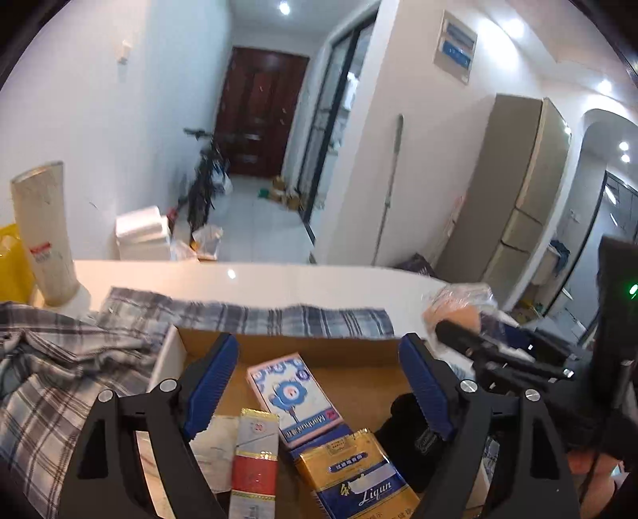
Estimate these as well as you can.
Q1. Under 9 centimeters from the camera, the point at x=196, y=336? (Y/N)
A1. N

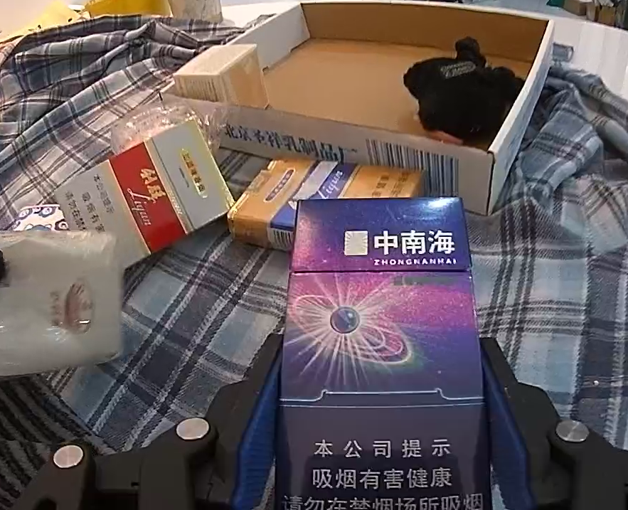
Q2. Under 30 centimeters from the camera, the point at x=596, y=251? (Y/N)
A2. Y

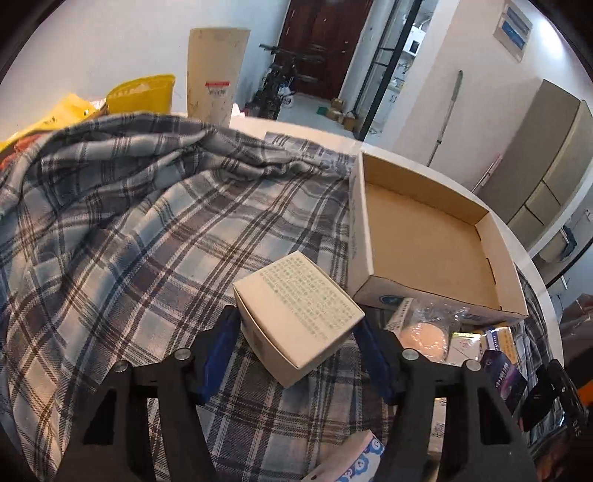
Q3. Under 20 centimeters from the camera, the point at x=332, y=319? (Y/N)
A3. Y

